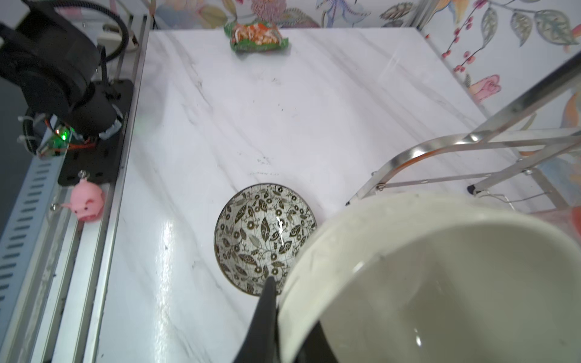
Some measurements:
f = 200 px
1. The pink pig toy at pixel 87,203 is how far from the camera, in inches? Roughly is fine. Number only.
10
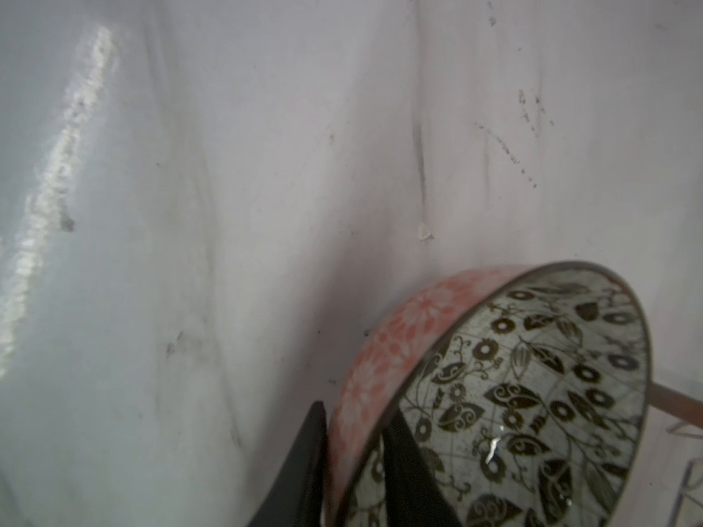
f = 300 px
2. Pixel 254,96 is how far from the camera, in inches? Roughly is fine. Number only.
4
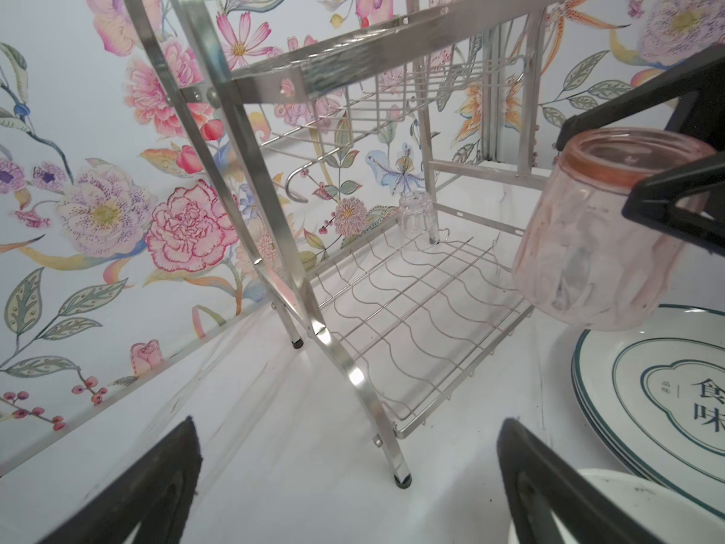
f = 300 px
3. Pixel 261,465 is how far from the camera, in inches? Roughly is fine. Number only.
13
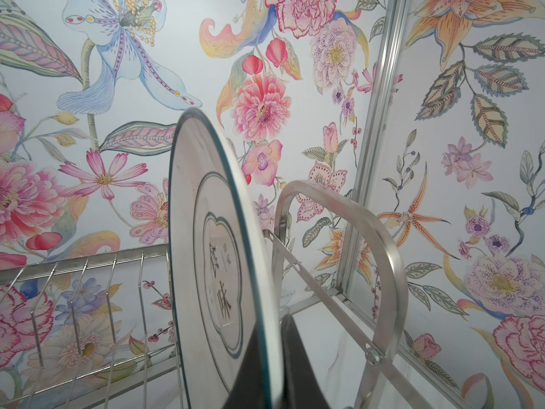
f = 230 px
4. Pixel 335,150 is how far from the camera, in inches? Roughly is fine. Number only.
23
